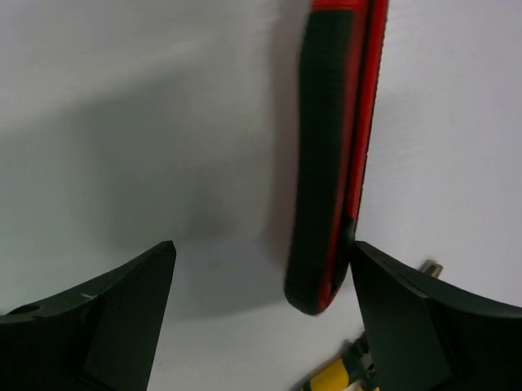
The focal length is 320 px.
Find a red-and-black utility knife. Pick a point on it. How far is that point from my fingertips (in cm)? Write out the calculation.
Where the fingertips would meet: pixel (260, 248), depth ≈ 14.9 cm
Red-and-black utility knife: pixel (341, 50), depth ≈ 10.1 cm
Ahead = object depth - fingertip depth = 10.1 - 14.9 = -4.8 cm
Right of the fingertips ≈ 2.6 cm
Down from the fingertips ≈ -7.0 cm
Distance = √(ahead² + right² + down²) = √((-4.8)² + 2.6² + (-7.0)²) = 8.9 cm
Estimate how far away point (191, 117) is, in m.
0.133
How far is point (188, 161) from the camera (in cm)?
14.1
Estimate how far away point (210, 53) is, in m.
0.123
